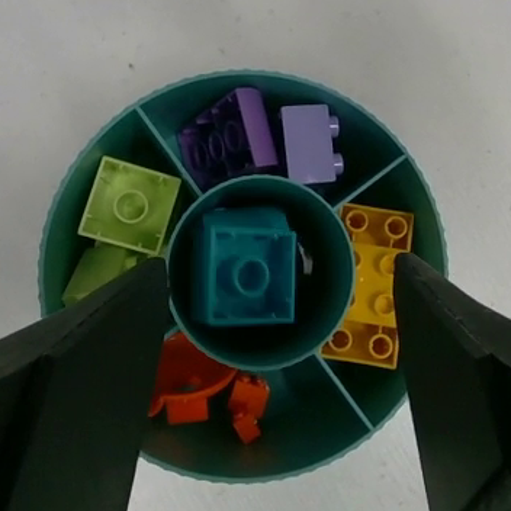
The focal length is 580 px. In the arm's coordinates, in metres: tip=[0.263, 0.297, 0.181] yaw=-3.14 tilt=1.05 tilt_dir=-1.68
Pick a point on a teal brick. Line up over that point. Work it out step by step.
Teal brick: at (251, 266)
Spot straight below the gripper: (259, 273)
Error right in the picture ≈ -0.003 m
Error up in the picture ≈ 0.003 m
Picture right, in the arm's axes = (cos(yaw), sin(yaw)) = (cos(-3.14), sin(-3.14)) = (-1.000, -0.002)
Picture up, in the arm's axes = (-sin(yaw), cos(yaw)) = (0.002, -1.000)
Move = error right × picture right + error up × picture up = -0.003 × (-1.000, -0.002) + 0.003 × (0.002, -1.000) = (0.003, -0.003) m
New position = tip + move = (0.263, 0.297) + (0.003, -0.003) = (0.266, 0.294) m
Distance to move = √(0.003² + (-0.003)²) = 0.004 m
Lined up to begin with (within 0.02 m)? 0.004 < 0.02, so yes
